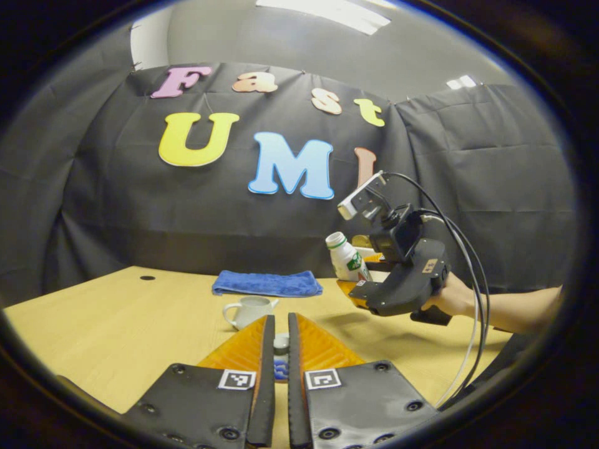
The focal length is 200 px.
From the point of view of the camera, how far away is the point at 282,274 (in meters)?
0.816

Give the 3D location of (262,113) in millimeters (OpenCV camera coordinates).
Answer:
(-165, -635, 845)

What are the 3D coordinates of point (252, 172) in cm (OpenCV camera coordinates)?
(-19.5, -25.2, 79.9)

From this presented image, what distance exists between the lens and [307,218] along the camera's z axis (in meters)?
0.852

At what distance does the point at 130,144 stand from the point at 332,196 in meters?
0.995

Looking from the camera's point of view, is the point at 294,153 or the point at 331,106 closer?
the point at 294,153

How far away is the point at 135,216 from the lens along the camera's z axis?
602mm

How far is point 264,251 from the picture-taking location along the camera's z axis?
2.586 ft

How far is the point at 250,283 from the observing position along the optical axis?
610mm

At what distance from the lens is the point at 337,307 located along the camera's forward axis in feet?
1.701

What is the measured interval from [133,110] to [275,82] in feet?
2.762

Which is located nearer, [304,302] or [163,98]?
[304,302]

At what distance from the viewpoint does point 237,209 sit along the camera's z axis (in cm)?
76.2

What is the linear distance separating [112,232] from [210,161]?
56.5 centimetres

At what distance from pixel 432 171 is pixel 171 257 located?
4.632ft

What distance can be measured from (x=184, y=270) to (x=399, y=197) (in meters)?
1.144

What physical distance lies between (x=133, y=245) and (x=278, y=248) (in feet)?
2.074

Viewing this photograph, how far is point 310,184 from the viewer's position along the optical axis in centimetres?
86.7

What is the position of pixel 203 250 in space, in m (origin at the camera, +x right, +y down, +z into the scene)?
(-0.380, 0.117, 0.720)

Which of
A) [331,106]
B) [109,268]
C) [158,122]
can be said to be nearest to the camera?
[109,268]

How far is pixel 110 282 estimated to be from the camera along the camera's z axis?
393 mm

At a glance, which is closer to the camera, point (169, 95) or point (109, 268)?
point (109, 268)

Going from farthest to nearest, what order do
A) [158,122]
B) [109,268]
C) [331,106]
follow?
[331,106], [158,122], [109,268]
